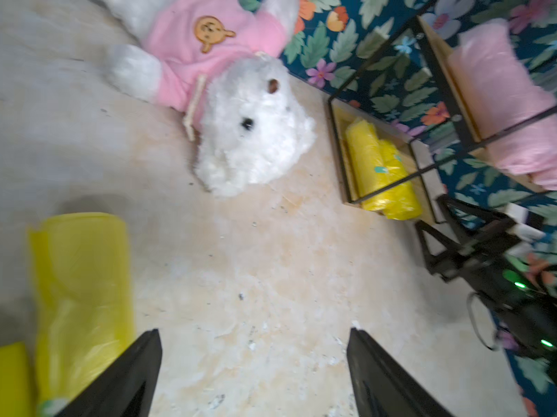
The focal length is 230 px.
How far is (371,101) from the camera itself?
59.2 centimetres

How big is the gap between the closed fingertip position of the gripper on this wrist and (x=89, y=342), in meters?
0.12

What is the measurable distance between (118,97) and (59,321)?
0.698ft

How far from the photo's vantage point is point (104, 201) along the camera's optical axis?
199 mm

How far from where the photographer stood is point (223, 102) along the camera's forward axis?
8.48 inches

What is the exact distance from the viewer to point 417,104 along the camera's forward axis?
2.029 feet

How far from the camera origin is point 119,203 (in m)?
0.21

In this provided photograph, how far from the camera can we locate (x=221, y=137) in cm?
22.4

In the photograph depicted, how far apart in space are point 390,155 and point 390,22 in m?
0.22

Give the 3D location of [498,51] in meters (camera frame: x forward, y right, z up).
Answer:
(0.280, 0.240, 0.161)

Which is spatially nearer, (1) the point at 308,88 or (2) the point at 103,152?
(2) the point at 103,152

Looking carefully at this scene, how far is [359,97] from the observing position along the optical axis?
1.885 ft

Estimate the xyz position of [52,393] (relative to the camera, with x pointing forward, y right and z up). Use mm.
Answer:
(114, -121, -93)

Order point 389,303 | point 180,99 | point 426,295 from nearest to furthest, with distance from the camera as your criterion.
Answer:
1. point 180,99
2. point 389,303
3. point 426,295

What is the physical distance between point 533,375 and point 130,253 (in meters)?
0.85

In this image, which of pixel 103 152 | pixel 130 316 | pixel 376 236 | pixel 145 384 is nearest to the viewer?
pixel 145 384

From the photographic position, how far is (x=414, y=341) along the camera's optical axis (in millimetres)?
385

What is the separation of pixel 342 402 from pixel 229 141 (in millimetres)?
299

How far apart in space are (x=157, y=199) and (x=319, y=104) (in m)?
0.37

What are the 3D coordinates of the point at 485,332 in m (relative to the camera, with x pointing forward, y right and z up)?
(0.535, 0.437, -0.247)

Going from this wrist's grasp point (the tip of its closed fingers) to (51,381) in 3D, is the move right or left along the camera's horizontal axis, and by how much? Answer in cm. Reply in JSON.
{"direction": "left", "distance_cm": 11.4}

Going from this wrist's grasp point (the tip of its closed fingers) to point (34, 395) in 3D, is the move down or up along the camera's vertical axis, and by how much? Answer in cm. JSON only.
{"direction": "down", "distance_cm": 5.0}

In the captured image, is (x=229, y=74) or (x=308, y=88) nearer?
(x=229, y=74)

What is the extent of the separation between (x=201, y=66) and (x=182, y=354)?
25.1 cm

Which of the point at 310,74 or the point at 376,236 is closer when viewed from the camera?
the point at 376,236

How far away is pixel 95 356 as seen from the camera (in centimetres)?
13.3

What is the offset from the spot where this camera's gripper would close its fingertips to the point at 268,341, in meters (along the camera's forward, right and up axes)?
(0.151, -0.003, -0.080)
